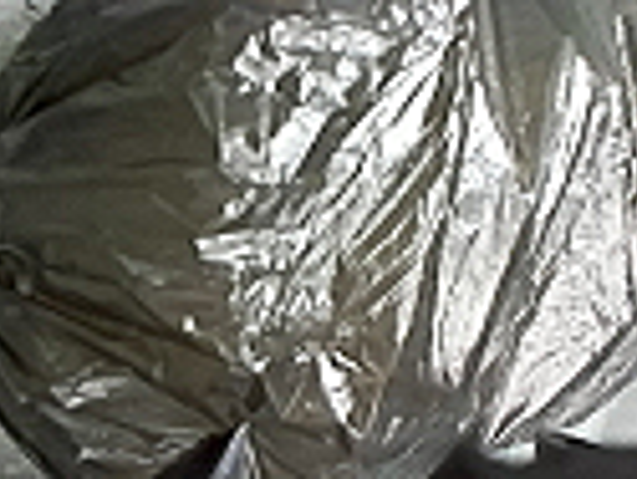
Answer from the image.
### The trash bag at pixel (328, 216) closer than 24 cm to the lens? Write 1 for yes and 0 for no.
1

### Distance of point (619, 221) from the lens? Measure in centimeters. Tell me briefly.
Somewhere near 16.8 cm.

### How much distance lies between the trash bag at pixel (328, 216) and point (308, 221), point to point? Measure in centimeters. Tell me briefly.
Estimated: 0.5 cm.

